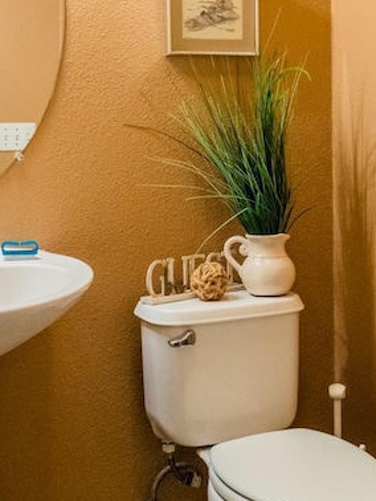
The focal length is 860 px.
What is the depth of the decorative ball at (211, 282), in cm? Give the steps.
Edges: (209, 257), (209, 302)
Real span ≈ 11.7 cm
Span in pixels = 302 - 257 = 45 px
Depth = focal length × real span / span in pixels = 860 × 11.7 / 45 = 223.6 cm
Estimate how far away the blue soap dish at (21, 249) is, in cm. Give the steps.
Edges: (0, 249), (39, 249)
Real span ≈ 9.6 cm
Span in pixels = 39 - 0 = 39 px
Depth = focal length × real span / span in pixels = 860 × 9.6 / 39 = 211.7 cm
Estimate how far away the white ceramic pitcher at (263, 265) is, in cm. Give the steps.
Edges: (226, 262), (293, 262)
Real span ≈ 17.7 cm
Span in pixels = 293 - 226 = 67 px
Depth = focal length × real span / span in pixels = 860 × 17.7 / 67 = 227.2 cm
